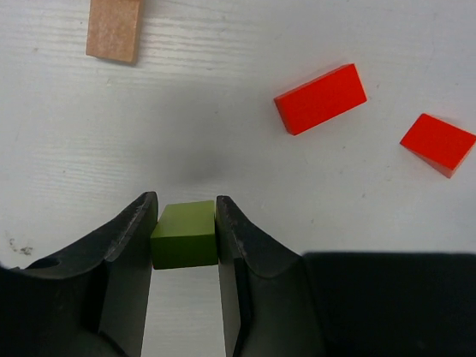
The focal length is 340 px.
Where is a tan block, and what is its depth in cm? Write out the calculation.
Pixel: (116, 10)
Opposite edges: (89, 21), (140, 27)
Apparent span = √((140 − 89)² + (27 − 21)²) = 51 px
Real span ≈ 2.6 cm
Distance from the camera = focal length × real span ÷ apparent span = 340 × 2.6 ÷ 51 = 17.3 cm
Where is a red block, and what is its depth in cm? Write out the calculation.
Pixel: (325, 98)
Opposite edges: (282, 118), (359, 81)
Apparent span = √((359 − 282)² + (118 − 81)²) = 85 px
Real span ≈ 5.1 cm
Distance from the camera = focal length × real span ÷ apparent span = 340 × 5.1 ÷ 85 = 20.4 cm
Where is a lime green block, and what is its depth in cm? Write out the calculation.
Pixel: (182, 237)
Opposite edges: (151, 237), (214, 233)
Apparent span = √((214 − 151)² + (237 − 233)²) = 63 px
Real span ≈ 2.3 cm
Distance from the camera = focal length × real span ÷ apparent span = 340 × 2.3 ÷ 63 = 12.4 cm
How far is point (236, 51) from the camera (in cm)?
20.2
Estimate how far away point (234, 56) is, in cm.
20.2
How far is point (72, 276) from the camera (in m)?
0.06
